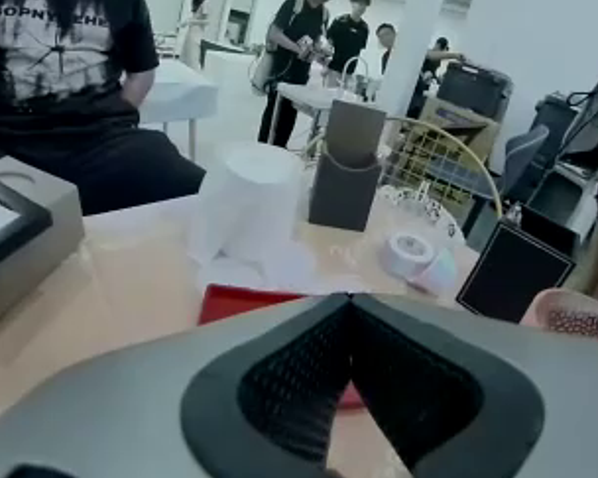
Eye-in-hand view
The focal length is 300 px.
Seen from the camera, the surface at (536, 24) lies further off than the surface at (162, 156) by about 1.04 m.
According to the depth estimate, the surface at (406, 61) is 2.02 m from the camera.
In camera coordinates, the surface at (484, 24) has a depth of 1.97 m.
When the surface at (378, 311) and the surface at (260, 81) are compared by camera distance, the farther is the surface at (260, 81).
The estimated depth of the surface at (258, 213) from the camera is 0.29 m.
